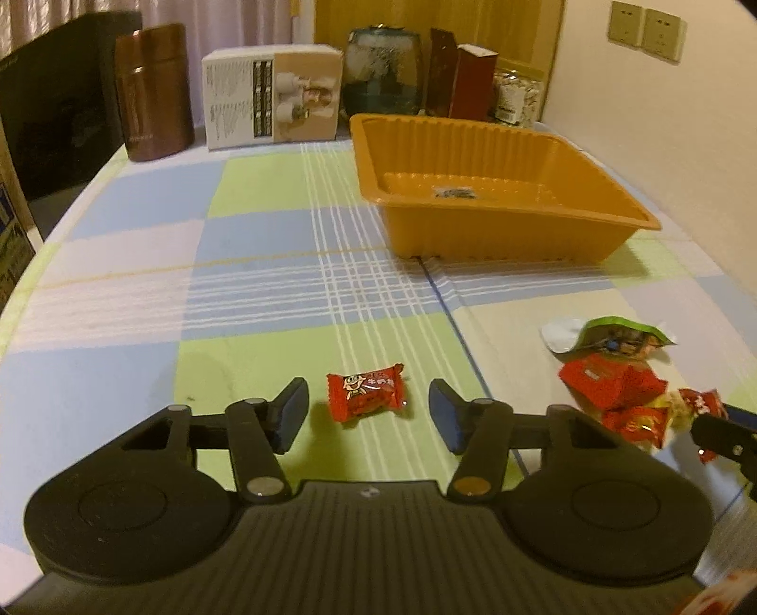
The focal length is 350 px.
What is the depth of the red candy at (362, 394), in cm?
17.5
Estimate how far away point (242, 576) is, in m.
0.037
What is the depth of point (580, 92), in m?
0.523
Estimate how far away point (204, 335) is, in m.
0.203
